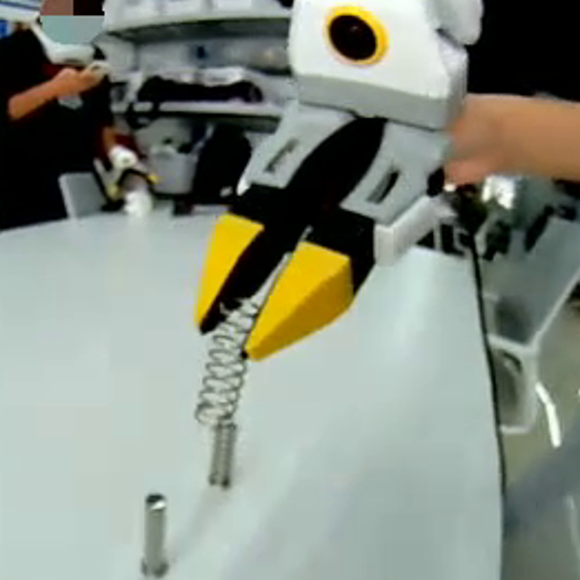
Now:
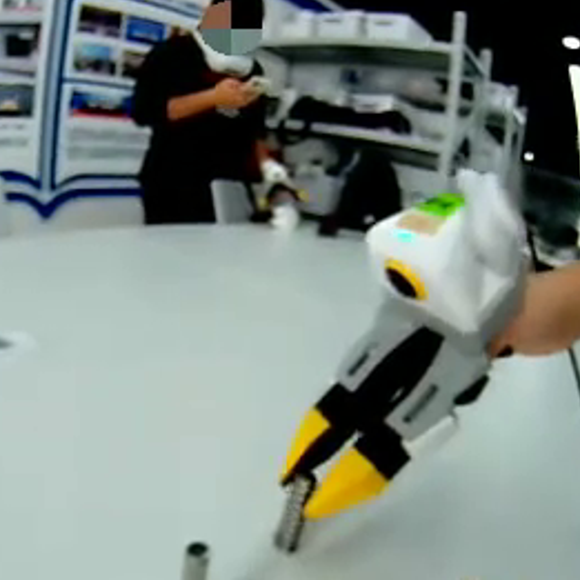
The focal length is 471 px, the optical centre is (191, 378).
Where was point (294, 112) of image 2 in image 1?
[142, 94]
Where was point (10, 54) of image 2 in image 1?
out of view
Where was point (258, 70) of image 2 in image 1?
[100, 55]
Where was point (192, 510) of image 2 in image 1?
[61, 543]
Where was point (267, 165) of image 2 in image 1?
[115, 152]
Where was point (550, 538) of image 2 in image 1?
[452, 500]
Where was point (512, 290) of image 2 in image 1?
moved
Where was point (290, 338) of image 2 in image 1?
[147, 331]
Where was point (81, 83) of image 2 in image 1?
out of view
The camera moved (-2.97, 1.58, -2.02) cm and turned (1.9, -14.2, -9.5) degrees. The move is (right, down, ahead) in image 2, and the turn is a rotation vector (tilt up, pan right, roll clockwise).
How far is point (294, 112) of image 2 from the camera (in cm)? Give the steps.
Same point in image 1: (142, 94)
Lens distortion: too large to triangulate
Depth by eye ≈ 239.2 cm
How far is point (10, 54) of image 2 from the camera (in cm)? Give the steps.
Same point in image 1: out of view, so can't triangulate
Depth by eye ≈ 167.2 cm
